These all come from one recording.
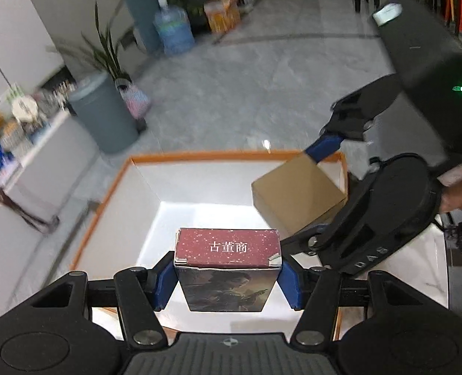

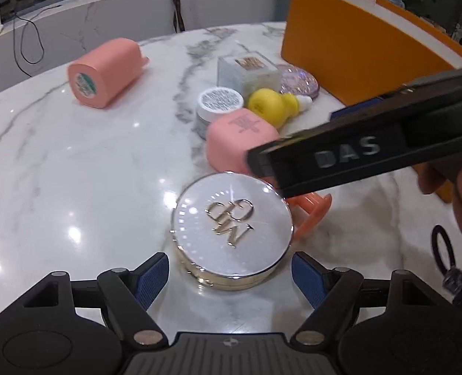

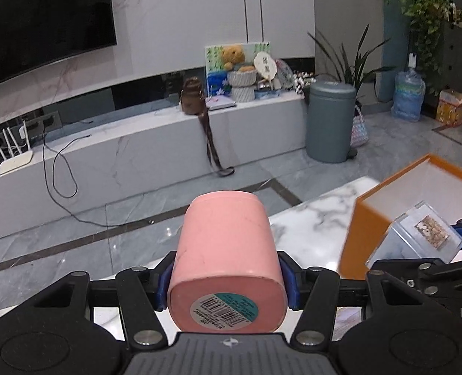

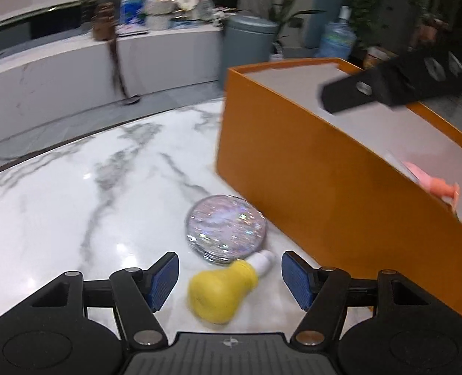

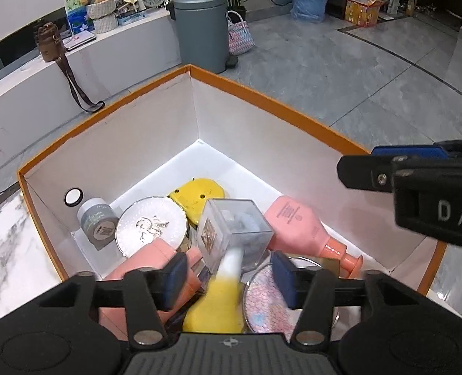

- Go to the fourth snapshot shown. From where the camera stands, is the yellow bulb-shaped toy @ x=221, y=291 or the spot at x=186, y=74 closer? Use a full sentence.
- Measured from the camera, the closer of the yellow bulb-shaped toy @ x=221, y=291 and the spot at x=186, y=74 is the yellow bulb-shaped toy @ x=221, y=291.
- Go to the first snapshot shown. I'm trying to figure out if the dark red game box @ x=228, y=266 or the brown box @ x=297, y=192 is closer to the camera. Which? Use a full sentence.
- Between the brown box @ x=297, y=192 and the dark red game box @ x=228, y=266, the nearer to the camera turns out to be the dark red game box.
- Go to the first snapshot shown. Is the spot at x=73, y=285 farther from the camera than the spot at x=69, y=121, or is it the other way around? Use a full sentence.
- Between the spot at x=73, y=285 and the spot at x=69, y=121, the more distant from the lens is the spot at x=69, y=121.
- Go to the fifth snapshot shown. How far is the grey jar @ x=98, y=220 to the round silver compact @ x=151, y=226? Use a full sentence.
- The distance from the grey jar @ x=98, y=220 to the round silver compact @ x=151, y=226 is 5.7 cm.
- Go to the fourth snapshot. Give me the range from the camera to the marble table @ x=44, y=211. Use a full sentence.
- Measured from the camera, the marble table @ x=44, y=211 is 22.8 cm away.
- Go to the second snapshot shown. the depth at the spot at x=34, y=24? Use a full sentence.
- The estimated depth of the spot at x=34, y=24 from the camera is 79.2 cm.
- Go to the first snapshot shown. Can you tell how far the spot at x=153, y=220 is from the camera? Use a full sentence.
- The range from the camera to the spot at x=153, y=220 is 41.5 cm.
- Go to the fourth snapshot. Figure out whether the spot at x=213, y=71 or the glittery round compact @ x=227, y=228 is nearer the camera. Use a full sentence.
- Between the glittery round compact @ x=227, y=228 and the spot at x=213, y=71, the one more in the foreground is the glittery round compact @ x=227, y=228.
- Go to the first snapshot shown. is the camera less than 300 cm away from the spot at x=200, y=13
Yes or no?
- Yes.
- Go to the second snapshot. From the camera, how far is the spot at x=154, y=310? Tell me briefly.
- The camera depth at the spot at x=154, y=310 is 15.3 cm.
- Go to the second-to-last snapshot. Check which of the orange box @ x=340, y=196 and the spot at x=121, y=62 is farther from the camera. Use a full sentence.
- Of the orange box @ x=340, y=196 and the spot at x=121, y=62, the one farther from the camera is the spot at x=121, y=62.
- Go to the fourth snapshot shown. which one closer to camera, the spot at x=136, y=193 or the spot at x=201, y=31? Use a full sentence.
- Of the spot at x=136, y=193 and the spot at x=201, y=31, the camera is closer to the spot at x=136, y=193.
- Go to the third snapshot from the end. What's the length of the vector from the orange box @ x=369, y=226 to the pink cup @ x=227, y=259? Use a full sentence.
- In the real scene, the orange box @ x=369, y=226 and the pink cup @ x=227, y=259 are separated by 21.2 cm, point to point.
